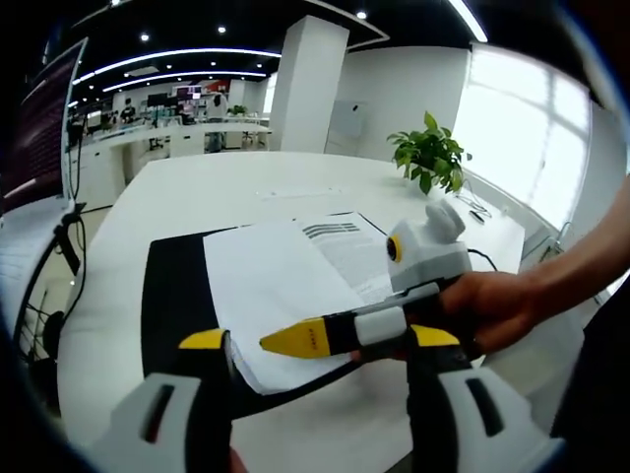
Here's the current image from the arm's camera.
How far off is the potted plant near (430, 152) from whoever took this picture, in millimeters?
761 millimeters.

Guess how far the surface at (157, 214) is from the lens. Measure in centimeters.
37.6 centimeters.

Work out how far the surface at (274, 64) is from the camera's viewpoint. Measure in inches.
198.8 inches.

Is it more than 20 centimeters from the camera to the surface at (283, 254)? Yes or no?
Yes.

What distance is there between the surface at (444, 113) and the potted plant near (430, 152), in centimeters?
192.8 centimeters.

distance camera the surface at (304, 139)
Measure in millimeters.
2826 millimeters.

